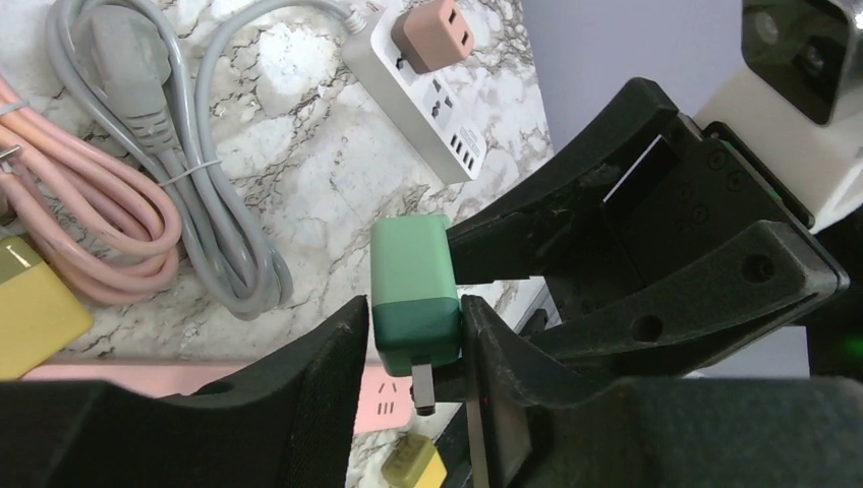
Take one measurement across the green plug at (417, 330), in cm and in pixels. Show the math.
Real size ~ 6.3 cm
Edge pixels: (410, 216), (423, 411)
Size in the image = sqrt((423 - 410)**2 + (411 - 216)**2) = 195 px
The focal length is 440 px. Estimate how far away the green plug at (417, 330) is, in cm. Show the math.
Depth = focal length * real size / size in the image = 440 * 6.3 / 195 = 14.2 cm
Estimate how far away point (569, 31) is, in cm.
58.6
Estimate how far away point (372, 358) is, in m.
0.331
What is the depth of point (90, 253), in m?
0.180
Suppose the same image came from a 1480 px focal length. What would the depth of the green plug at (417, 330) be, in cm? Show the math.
Depth = focal length * real size / size in the image = 1480 * 6.3 / 195 = 47.8 cm
